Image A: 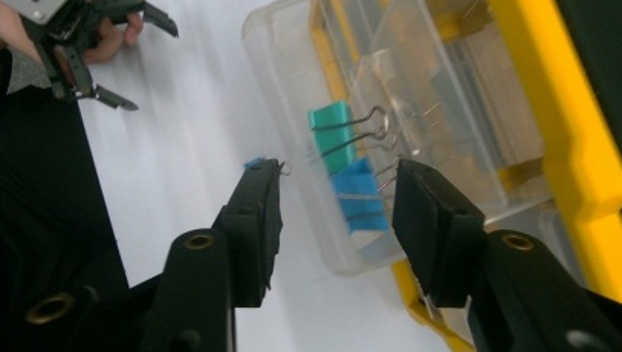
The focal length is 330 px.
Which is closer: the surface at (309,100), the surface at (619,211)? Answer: Going with the surface at (619,211).
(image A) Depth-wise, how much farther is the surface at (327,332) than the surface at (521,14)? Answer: Roughly 0.281 metres.
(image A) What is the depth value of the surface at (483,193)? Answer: That's 0.147 metres.
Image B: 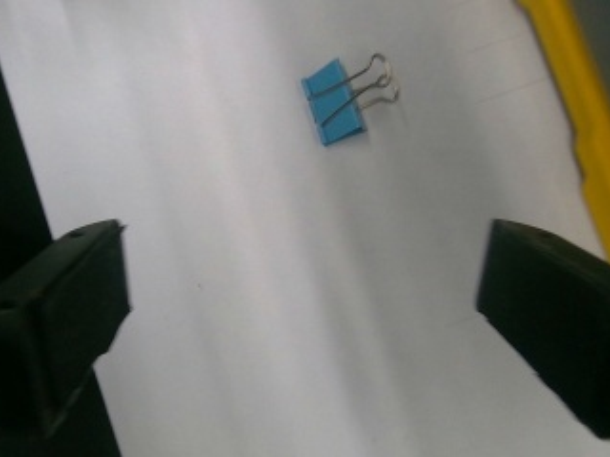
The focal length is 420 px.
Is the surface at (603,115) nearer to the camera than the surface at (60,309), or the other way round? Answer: The surface at (60,309) is nearer the lens.
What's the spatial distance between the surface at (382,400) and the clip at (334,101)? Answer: Just about 0.178 metres.
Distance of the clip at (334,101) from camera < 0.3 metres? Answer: yes
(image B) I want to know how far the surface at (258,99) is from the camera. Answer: Looks like 0.253 metres.
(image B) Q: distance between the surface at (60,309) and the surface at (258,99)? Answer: Approximately 0.211 metres.
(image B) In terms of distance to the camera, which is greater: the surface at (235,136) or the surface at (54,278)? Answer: The surface at (235,136) sits farther back.
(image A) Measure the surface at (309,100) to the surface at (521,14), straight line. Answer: Somewhere around 0.325 metres.
